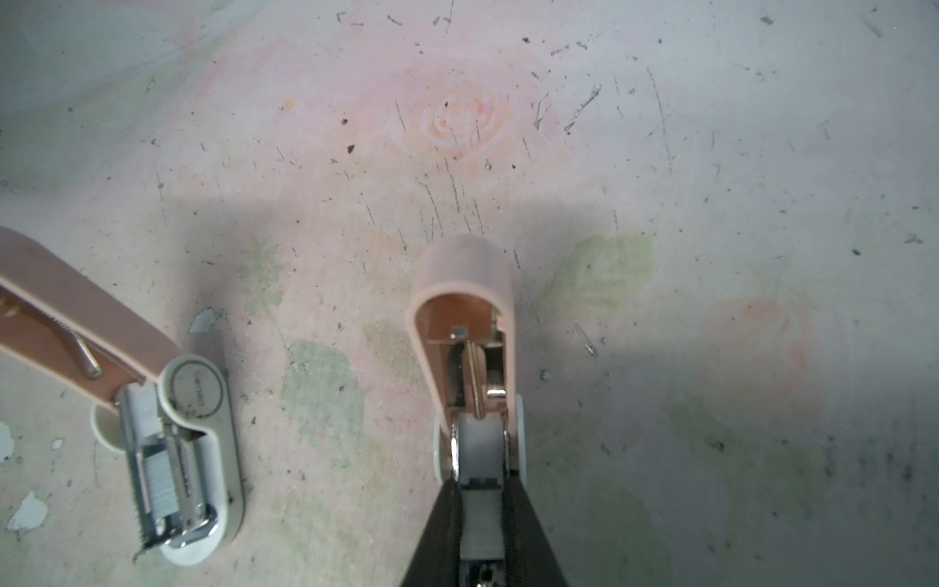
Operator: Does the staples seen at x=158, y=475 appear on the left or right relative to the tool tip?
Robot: Left.
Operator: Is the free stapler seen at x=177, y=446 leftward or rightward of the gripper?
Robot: Left.
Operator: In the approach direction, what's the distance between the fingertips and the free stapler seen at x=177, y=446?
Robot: About 2.2 cm.
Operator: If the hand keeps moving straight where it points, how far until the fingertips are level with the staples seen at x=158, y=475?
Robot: About 1.7 cm.
